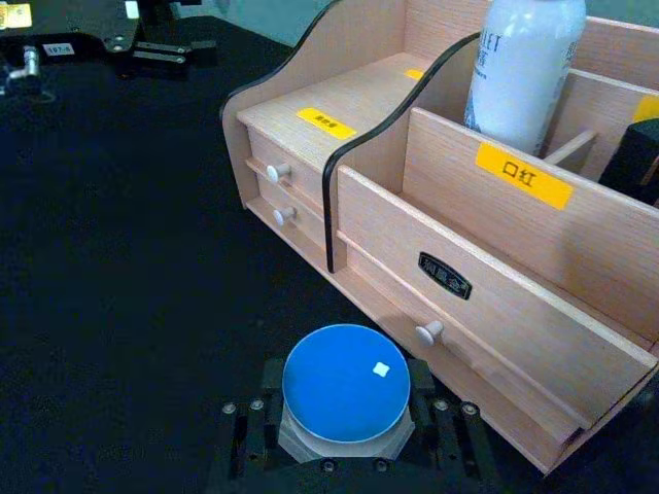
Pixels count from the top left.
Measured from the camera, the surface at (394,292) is 24.6 cm away.
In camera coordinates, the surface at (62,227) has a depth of 33.5 cm.
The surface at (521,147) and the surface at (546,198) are 3.6 cm apart.
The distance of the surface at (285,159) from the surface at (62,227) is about 20.9 cm.
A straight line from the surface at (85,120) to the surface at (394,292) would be 42.8 cm long.
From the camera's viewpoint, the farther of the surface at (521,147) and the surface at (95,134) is the surface at (95,134).
